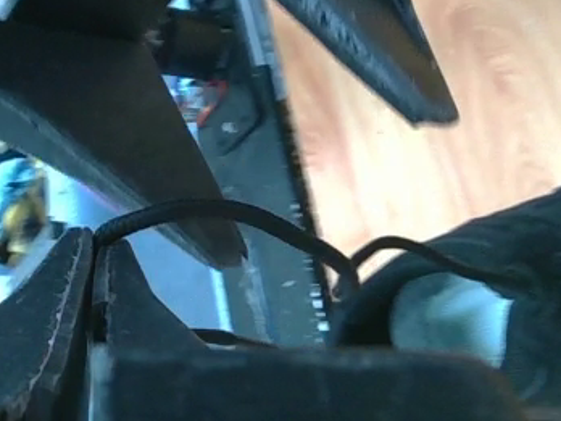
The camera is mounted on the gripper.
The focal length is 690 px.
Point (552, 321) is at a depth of 26.2 cm.
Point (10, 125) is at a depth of 16.7 cm.
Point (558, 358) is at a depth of 26.8 cm.
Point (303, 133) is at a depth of 55.4 cm.
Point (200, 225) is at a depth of 18.1 cm.
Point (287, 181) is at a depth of 56.5 cm.
